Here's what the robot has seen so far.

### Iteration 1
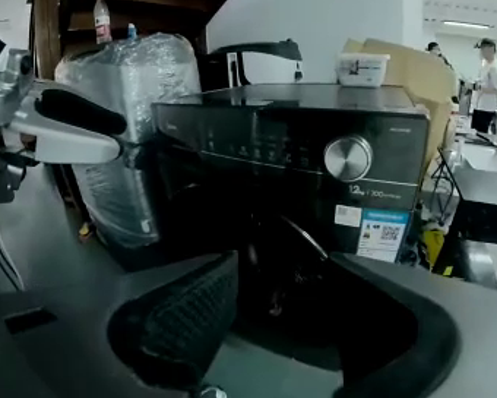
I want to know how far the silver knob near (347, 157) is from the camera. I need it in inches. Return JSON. {"estimate_in": 11}

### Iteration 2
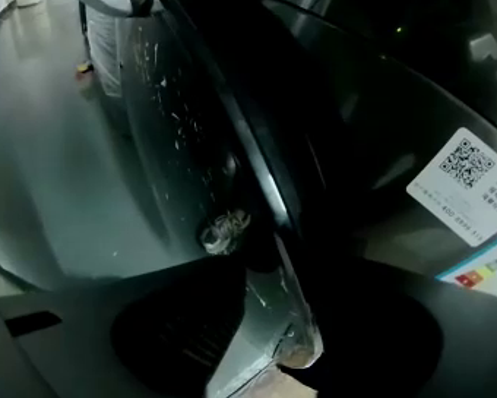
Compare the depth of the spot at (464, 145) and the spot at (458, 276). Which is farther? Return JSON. {"estimate": "spot at (458, 276)"}

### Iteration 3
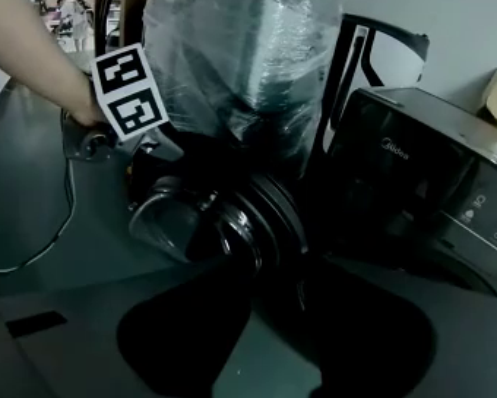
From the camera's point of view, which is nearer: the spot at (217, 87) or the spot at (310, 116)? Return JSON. {"estimate": "spot at (217, 87)"}
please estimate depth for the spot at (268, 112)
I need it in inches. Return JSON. {"estimate_in": 24}
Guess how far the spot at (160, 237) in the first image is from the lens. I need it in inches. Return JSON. {"estimate_in": 40}
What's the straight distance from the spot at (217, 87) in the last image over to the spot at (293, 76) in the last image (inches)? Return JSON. {"estimate_in": 9}
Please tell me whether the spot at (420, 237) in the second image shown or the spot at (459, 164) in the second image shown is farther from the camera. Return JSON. {"estimate": "spot at (420, 237) in the second image shown"}
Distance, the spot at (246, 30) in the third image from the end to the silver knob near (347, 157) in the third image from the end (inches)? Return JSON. {"estimate_in": 72}
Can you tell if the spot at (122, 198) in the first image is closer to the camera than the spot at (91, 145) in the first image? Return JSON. {"estimate": false}
